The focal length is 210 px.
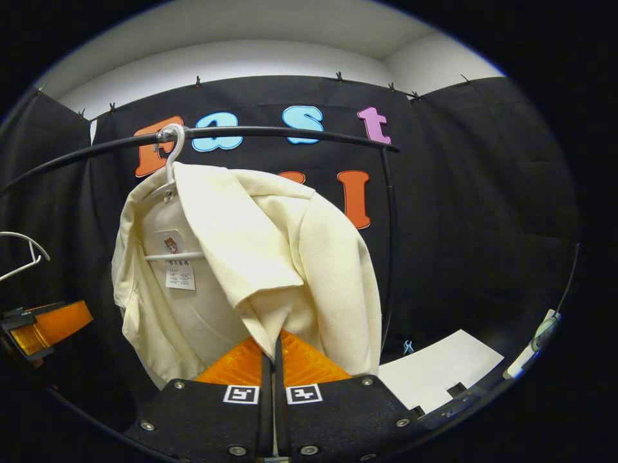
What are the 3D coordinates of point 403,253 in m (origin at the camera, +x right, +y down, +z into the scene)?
(0.553, 0.138, 1.102)

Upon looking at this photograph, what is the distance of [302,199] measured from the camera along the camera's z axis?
0.643 ft

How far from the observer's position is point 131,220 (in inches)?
7.93

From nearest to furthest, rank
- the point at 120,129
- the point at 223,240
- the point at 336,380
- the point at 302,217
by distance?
the point at 336,380
the point at 223,240
the point at 302,217
the point at 120,129

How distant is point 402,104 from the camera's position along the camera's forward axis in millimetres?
1025

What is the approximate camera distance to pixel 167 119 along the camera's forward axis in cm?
77.2

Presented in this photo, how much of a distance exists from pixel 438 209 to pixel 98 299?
2.048 m

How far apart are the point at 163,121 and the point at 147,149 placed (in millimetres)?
213

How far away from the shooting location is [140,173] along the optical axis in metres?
0.762

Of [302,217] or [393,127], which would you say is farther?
[393,127]

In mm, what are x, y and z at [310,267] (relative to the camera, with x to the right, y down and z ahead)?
(2, 34, 170)

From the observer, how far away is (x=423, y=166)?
107.5 cm

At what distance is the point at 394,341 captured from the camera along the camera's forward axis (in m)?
1.234

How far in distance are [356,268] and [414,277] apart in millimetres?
1205

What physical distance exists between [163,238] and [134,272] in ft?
0.257

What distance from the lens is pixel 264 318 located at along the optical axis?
141 mm

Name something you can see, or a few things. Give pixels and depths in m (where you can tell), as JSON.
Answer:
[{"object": "jacket", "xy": [268, 270], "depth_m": 0.153}, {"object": "sheet", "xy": [441, 370]}]
